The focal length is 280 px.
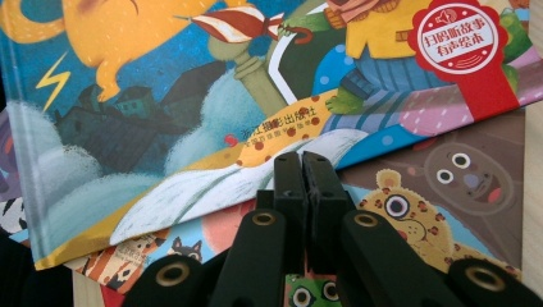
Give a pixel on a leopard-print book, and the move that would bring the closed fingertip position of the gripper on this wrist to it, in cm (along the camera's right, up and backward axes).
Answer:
(398,206), offset (4.0, -1.4, 0.6)

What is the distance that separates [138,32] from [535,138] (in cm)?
20.5

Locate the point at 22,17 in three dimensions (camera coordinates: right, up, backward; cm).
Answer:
(-15.2, 8.4, -17.0)

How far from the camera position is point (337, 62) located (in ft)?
0.40

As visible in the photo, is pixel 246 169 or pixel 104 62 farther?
pixel 104 62

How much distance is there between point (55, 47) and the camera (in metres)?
0.16

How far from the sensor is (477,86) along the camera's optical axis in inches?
4.33

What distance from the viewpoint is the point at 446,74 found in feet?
0.35

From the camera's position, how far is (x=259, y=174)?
0.350 ft

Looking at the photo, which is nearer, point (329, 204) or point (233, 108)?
point (329, 204)

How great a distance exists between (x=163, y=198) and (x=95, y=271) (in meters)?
0.04

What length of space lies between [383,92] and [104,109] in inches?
5.18

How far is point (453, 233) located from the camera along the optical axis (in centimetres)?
9.9

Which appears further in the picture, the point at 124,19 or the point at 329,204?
the point at 124,19

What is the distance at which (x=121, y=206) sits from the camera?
0.373 feet

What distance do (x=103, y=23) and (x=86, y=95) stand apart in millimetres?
48

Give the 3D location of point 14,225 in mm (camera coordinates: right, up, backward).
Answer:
(-114, -32, -123)

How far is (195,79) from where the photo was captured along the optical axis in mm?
133
